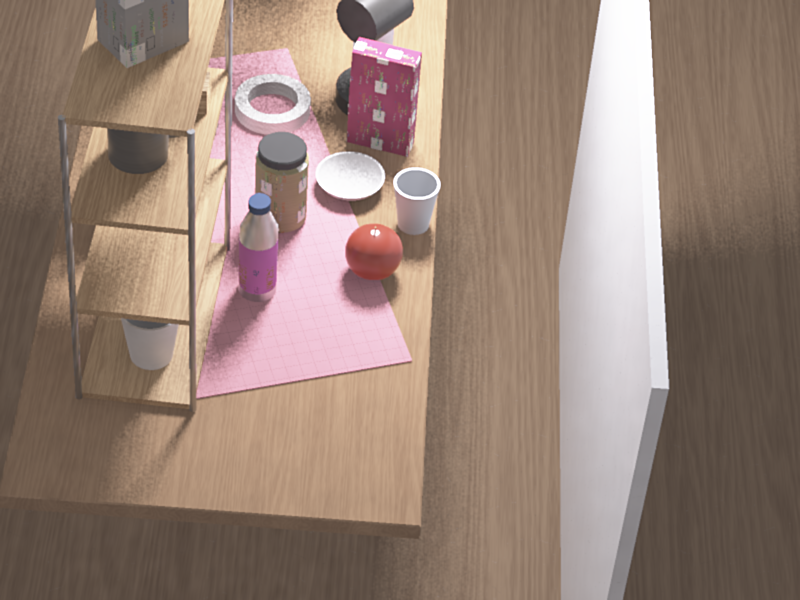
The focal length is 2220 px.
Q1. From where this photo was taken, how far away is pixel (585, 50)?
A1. Maybe 4.48 m.

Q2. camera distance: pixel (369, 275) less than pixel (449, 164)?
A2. yes

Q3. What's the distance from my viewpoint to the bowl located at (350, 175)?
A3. 3.25 m or so.

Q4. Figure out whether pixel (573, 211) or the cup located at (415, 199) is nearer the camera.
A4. Should be the cup located at (415, 199).

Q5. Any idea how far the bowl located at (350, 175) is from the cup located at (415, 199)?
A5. Just about 0.17 m.

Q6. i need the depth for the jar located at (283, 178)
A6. Depth: 3.08 m.

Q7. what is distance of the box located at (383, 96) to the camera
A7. 3.22 m or so.

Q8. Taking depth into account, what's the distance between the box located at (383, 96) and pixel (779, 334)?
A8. My estimate is 1.07 m.

